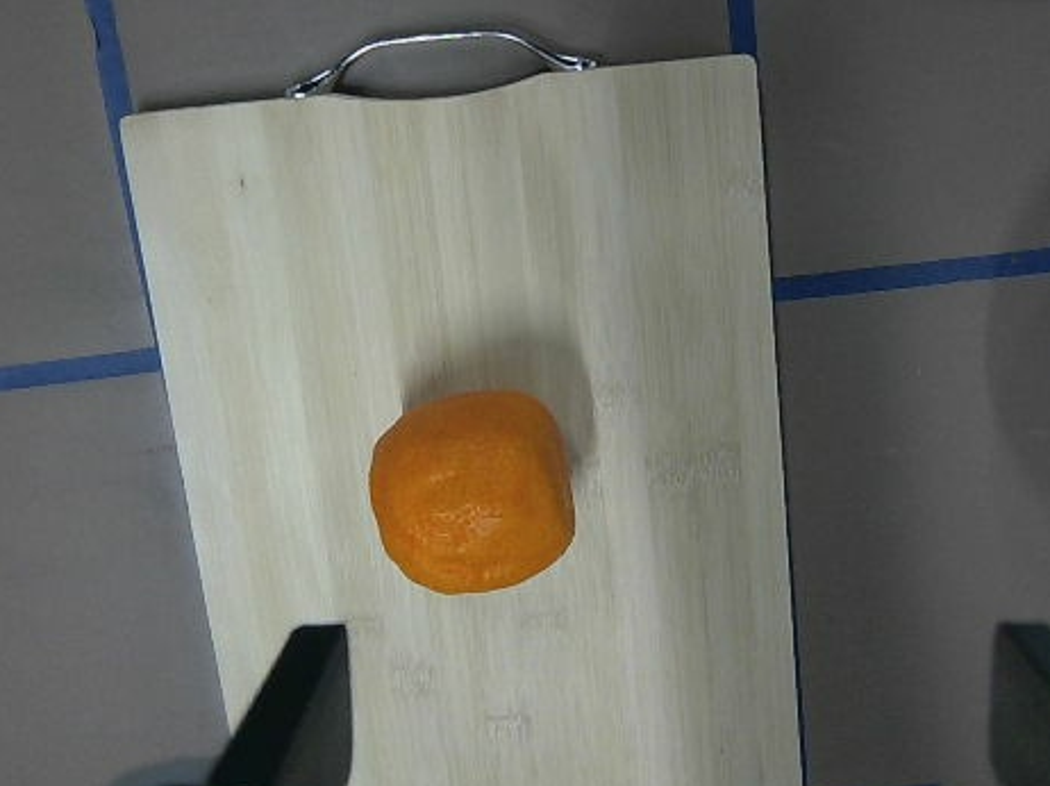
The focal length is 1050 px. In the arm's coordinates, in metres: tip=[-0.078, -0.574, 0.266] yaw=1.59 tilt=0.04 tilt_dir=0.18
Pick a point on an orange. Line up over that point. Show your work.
Orange: pixel (471, 469)
Where the gripper would land: (612, 319)
Gap right in the image ≈ -0.050 m
Gap up in the image ≈ -0.037 m
Image right, in the arm's axes = (cos(yaw), sin(yaw)) = (cos(1.59), sin(1.59)) = (-0.019, 1.000)
Image up, in the arm's axes = (-sin(yaw), cos(yaw)) = (-1.000, -0.019)
Move = gap right × image right + gap up × image up = -0.050 × (-0.019, 1.000) + (-0.037) × (-1.000, -0.019) = (0.038, -0.049) m
New position = tip + move = (-0.078, -0.574) + (0.038, -0.049) = (-0.040, -0.623) m
Distance to move = √(0.038² + (-0.049)²) = 0.062 m
Lined up to begin with (within 0.02 m)? 0.062 ≥ 0.02, so no
